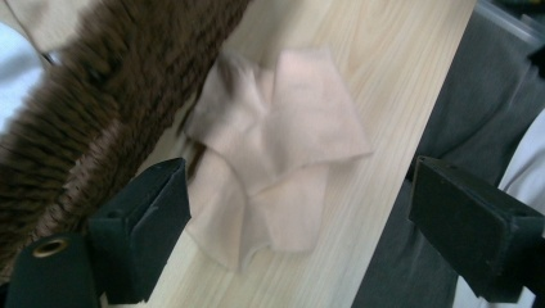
Input: Give the depth of pixel x=194, y=245 relative to the camera. Reply in plain English.
Output: I'd say 17.2 cm.
Input: Find a crumpled beige cloth and give the pixel.
Output: x=283, y=148
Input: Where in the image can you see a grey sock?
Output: No grey sock in view, so I can't say.
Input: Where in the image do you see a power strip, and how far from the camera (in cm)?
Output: I'd need a view that shows the power strip, and this one doesn't.
